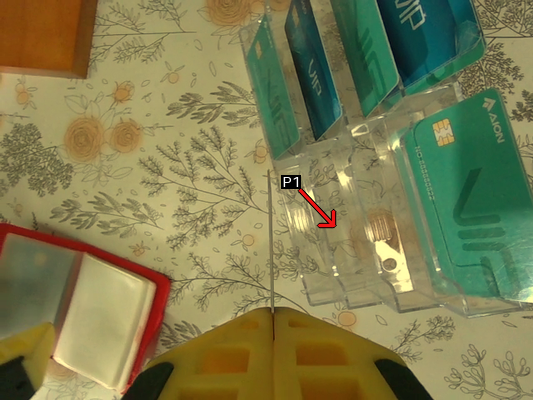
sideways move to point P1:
4.8 cm to the right
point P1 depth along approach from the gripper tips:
14.2 cm
